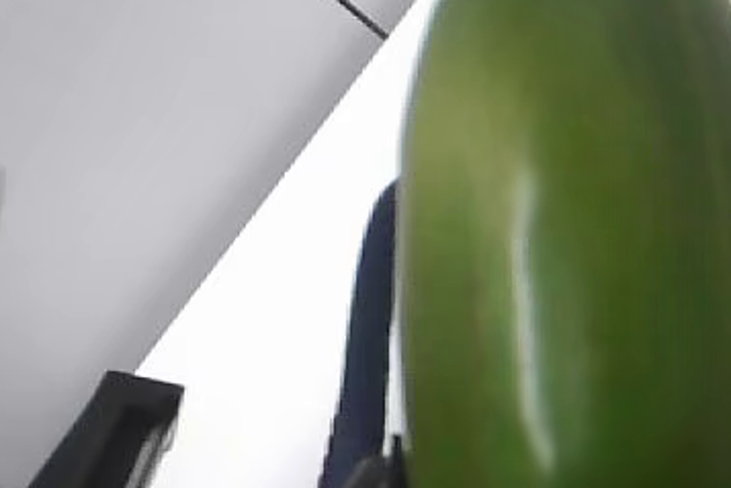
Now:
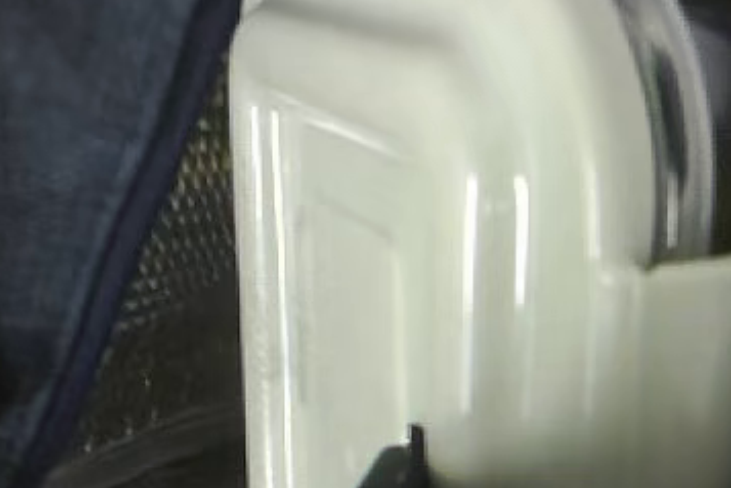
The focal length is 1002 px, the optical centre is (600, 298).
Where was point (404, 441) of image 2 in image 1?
moved
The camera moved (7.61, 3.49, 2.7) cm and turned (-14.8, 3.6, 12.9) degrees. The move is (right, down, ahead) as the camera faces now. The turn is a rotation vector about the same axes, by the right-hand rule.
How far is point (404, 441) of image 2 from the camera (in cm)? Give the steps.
Same point in image 1: it moved, so can't triangulate
Depth by eye ≈ 11.7 cm
